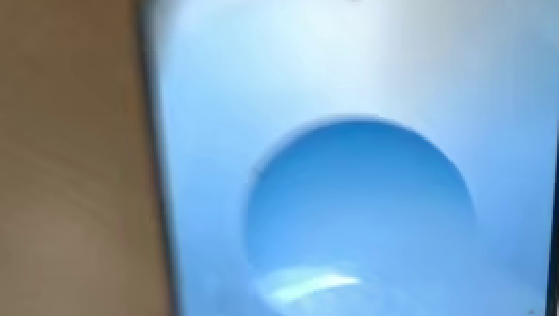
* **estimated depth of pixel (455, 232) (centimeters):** 12.4
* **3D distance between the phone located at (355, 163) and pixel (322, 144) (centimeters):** 0.7
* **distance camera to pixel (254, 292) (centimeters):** 13.3
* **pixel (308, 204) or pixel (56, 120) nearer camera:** pixel (308, 204)
